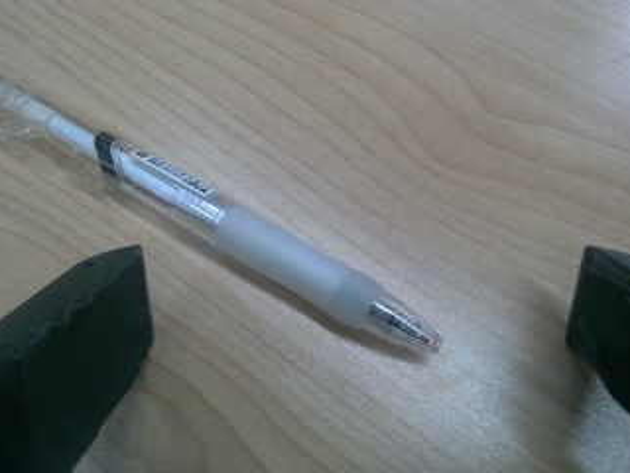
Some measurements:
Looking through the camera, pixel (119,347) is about 7.3 centimetres away.
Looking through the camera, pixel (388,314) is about 9.0 centimetres away.
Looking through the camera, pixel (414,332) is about 8.9 centimetres away.
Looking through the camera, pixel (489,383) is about 9.1 centimetres away.
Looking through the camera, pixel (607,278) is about 7.2 centimetres away.
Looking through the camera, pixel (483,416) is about 8.8 centimetres away.
